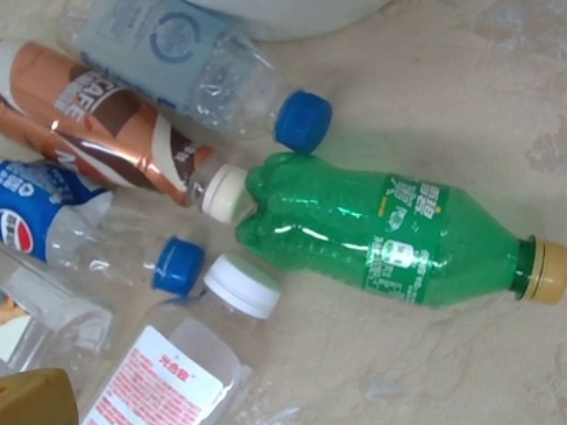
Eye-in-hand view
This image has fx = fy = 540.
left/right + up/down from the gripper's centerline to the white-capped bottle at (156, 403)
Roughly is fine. Left 9 centimeters, down 14 centimeters
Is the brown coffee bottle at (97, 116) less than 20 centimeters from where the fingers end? No
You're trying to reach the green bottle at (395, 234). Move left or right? Right
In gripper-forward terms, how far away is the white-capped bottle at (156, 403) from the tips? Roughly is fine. ~12 centimeters
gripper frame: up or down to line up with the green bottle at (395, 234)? Down
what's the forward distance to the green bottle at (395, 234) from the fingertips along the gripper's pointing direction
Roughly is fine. ~14 centimeters
